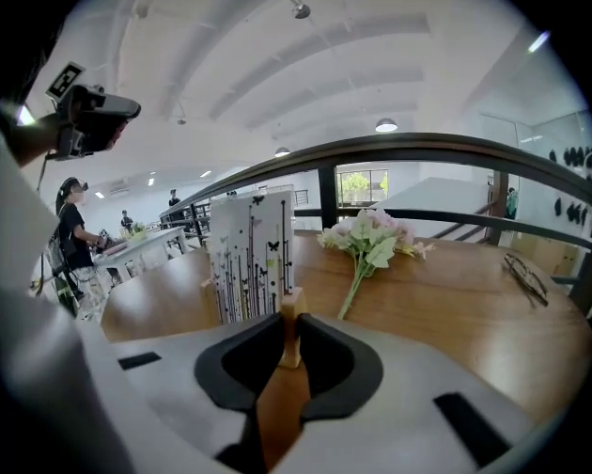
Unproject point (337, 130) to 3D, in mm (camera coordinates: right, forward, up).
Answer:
(1567, 4558, 4014)

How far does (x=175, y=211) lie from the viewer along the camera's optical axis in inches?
65.44

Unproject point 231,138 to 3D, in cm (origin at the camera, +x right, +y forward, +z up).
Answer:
(-217.7, 408.5, 336.1)

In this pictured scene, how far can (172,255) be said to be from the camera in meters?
2.478

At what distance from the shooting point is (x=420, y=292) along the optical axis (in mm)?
144

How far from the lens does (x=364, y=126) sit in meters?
4.168

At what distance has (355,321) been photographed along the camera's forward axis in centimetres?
13.0

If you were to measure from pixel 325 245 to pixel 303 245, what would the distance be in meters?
0.065

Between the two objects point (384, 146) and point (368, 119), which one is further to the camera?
point (368, 119)

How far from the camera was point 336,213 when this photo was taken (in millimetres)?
487

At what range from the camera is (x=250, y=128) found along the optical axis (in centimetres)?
421.8

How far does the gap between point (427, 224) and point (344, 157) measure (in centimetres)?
163.6

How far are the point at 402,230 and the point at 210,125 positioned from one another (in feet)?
18.183

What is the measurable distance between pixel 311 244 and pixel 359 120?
5762mm

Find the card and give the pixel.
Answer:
[251, 254]

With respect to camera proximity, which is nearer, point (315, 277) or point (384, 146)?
point (315, 277)

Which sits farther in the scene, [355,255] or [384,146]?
[384,146]

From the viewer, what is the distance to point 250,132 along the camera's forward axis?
4400mm
